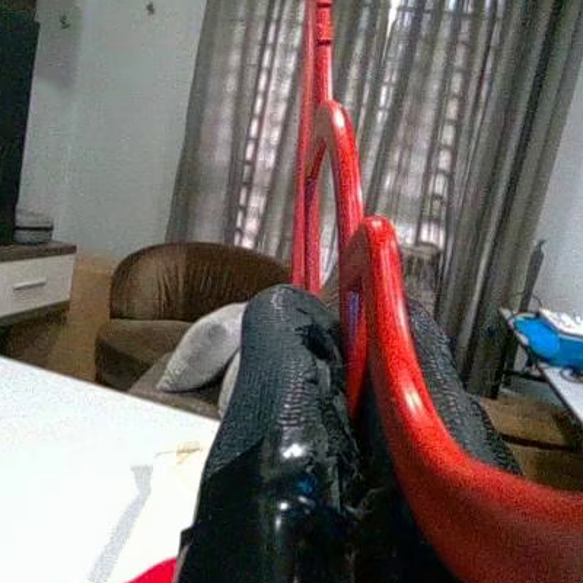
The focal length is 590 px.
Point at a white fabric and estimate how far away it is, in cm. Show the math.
Pixel: (207, 346)
Opposite edges: (184, 334), (227, 364)
Size in pixels = √((227 − 184)² + (364 − 334)²) = 52 px
Physical size ≈ 13.1 cm
Depth = focal length × physical size / size in pixels = 590 × 13.1 / 52 = 148.6 cm
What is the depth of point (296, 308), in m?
0.08
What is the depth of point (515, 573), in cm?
6.1
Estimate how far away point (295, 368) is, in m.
0.07
